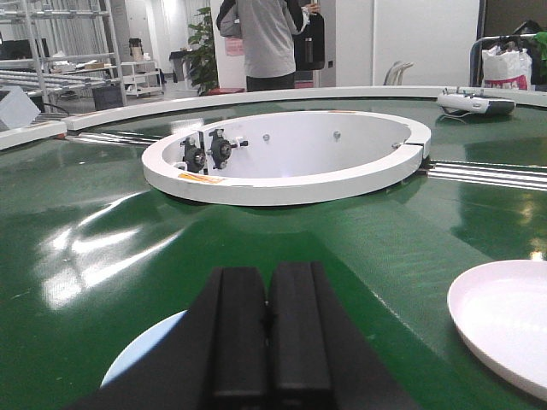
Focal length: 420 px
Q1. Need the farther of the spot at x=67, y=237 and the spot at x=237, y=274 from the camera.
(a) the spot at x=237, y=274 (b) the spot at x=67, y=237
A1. b

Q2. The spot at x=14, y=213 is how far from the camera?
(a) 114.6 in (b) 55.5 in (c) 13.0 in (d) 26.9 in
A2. d

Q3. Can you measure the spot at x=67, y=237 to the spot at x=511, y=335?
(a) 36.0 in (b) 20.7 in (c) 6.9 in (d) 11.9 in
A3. b

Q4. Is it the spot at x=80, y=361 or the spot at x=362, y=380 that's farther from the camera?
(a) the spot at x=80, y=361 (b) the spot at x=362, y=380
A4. a

